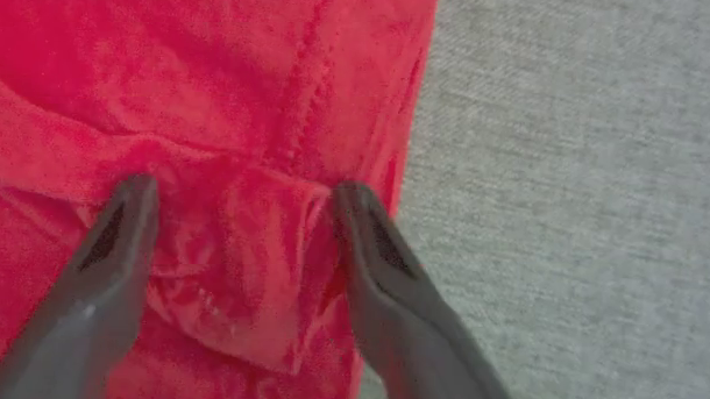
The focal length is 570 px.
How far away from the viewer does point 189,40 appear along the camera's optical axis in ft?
0.341

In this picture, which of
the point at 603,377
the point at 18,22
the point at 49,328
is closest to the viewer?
the point at 49,328

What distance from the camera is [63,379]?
0.066 meters

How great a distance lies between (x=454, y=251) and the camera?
114mm

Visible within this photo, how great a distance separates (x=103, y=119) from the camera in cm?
10.2

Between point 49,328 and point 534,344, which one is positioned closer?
point 49,328

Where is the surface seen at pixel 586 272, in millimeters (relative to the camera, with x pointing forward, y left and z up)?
(119, -41, -13)

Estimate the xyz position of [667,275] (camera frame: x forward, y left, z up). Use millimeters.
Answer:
(122, -56, -13)

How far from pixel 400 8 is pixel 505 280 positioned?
0.054 m

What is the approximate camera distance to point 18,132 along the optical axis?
97 millimetres

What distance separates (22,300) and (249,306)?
0.148 feet

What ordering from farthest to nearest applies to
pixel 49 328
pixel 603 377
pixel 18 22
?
pixel 603 377 → pixel 18 22 → pixel 49 328

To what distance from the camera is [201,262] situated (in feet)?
0.335

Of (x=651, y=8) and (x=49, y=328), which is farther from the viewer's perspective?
(x=651, y=8)

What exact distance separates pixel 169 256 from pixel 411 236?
0.147 ft

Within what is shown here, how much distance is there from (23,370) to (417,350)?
0.160ft

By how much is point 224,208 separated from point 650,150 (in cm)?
8.0

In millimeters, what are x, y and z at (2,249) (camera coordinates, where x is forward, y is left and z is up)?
(102, 67, -11)

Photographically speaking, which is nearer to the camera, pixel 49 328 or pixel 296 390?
pixel 49 328

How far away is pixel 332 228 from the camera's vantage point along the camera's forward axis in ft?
0.346

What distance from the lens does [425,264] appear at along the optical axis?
0.113 metres

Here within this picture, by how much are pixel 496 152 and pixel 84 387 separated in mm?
82

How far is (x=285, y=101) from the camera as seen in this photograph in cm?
10.6
